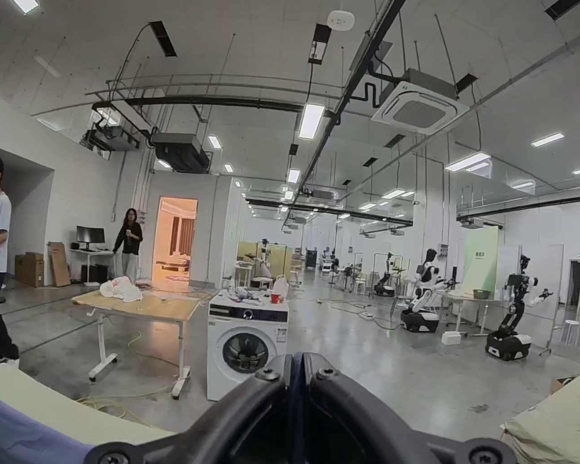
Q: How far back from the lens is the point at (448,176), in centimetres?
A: 650.4 centimetres.
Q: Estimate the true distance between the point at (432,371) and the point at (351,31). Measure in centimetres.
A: 562.8 centimetres.
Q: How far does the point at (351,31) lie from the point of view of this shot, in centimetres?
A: 378.0 centimetres.
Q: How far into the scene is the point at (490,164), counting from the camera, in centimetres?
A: 711.5 centimetres.
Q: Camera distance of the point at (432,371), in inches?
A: 96.1 inches.
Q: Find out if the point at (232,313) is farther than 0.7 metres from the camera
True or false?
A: True.
